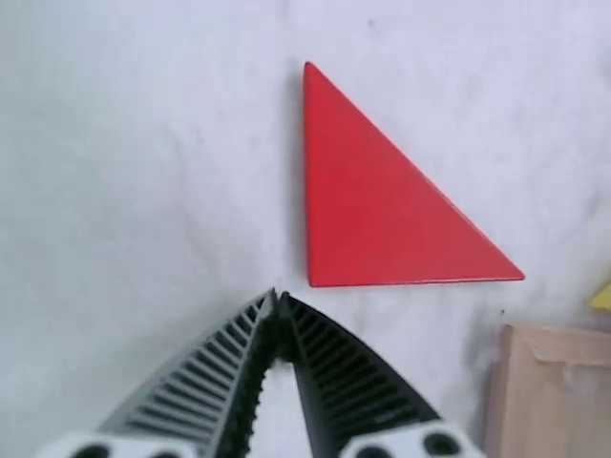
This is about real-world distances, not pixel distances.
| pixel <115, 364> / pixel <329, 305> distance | 6.5cm |
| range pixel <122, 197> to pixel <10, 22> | 6.2cm |
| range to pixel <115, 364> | 12.7cm |
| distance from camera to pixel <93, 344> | 12.6cm |
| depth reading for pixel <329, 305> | 13.3cm |
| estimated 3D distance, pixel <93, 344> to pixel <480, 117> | 13.8cm |
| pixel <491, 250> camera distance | 13.0cm |
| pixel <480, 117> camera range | 13.9cm |
